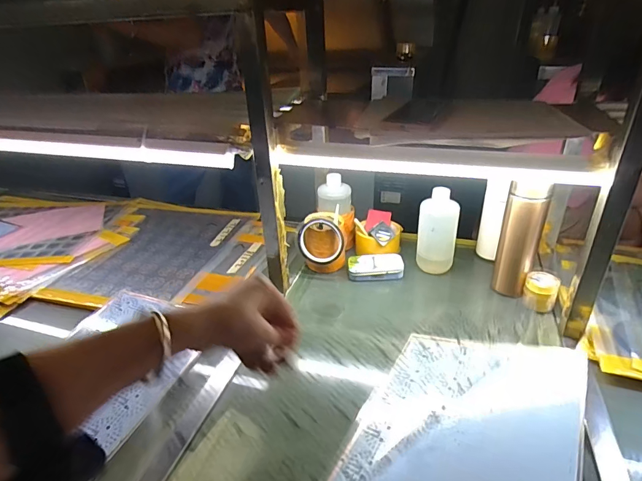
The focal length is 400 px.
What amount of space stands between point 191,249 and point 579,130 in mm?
785

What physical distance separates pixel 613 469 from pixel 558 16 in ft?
7.253

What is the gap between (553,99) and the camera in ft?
4.589

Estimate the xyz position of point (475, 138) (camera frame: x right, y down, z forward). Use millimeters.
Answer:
(217, -144, 559)

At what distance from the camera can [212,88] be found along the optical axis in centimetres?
158.0

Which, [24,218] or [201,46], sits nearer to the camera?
[24,218]

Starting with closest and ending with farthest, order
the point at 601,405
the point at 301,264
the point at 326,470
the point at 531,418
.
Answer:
the point at 326,470 < the point at 531,418 < the point at 601,405 < the point at 301,264

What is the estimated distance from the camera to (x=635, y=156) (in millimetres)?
499

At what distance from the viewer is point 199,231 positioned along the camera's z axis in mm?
1004

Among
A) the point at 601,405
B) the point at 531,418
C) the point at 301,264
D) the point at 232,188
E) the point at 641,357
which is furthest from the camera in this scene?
the point at 232,188

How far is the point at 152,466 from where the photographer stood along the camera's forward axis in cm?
48.2

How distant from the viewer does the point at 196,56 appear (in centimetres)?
145.5

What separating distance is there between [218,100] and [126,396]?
175.2cm

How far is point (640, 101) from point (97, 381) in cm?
63.2

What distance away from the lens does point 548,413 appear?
1.530ft

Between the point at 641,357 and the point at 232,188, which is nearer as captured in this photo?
the point at 641,357

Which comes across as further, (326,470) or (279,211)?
(279,211)

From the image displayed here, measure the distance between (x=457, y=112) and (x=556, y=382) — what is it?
39.9 cm

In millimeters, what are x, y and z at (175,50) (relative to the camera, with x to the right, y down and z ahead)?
(-511, -666, 1393)

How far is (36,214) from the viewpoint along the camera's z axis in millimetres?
1164

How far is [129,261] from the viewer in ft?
2.963

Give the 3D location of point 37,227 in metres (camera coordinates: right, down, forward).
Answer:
(-0.781, -0.035, 1.093)

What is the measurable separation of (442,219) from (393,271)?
14.0 cm
